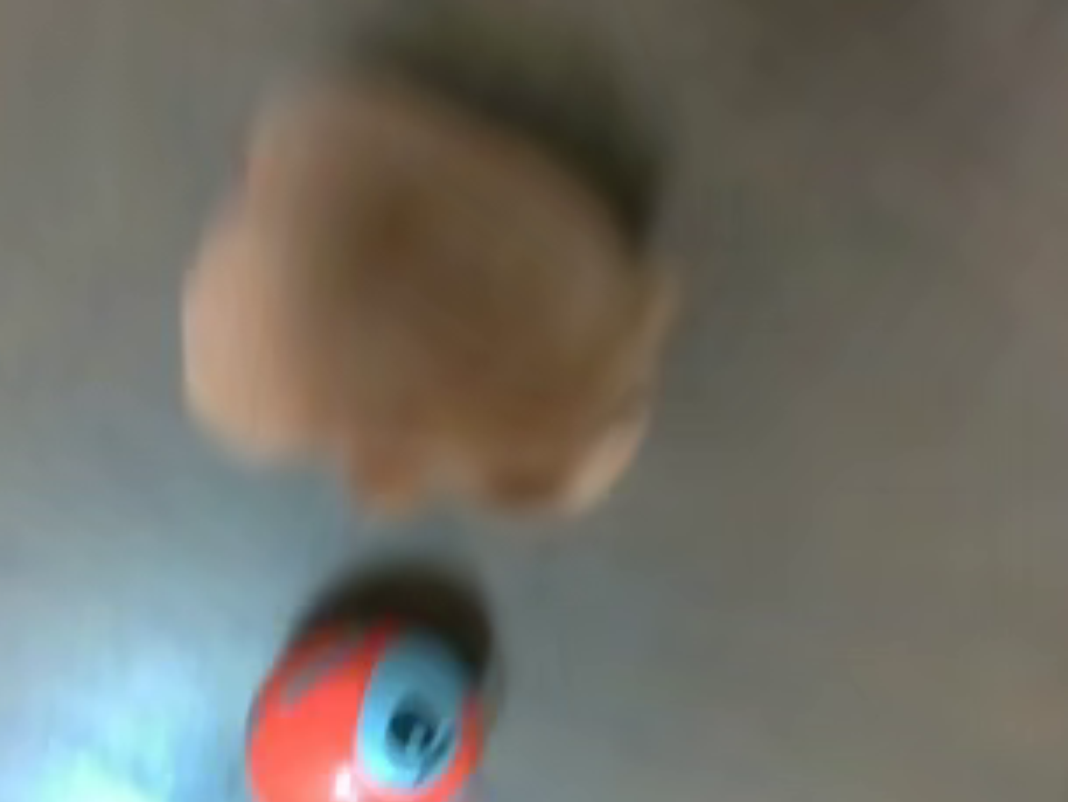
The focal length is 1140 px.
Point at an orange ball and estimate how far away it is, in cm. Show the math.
Position in the image: (365, 737)
Opposite edges: (250, 747), (481, 747)
Apparent size = 481 - 250 = 231 px
Actual size ≈ 5.5 cm
Distance from the camera = focal length · actual size / apparent size = 1140 · 5.5 / 231 = 27.1 cm
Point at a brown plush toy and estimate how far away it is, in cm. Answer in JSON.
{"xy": [428, 302], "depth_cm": 21.4}
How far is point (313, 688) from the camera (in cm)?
26.5
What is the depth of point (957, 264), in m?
0.300
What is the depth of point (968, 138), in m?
0.296
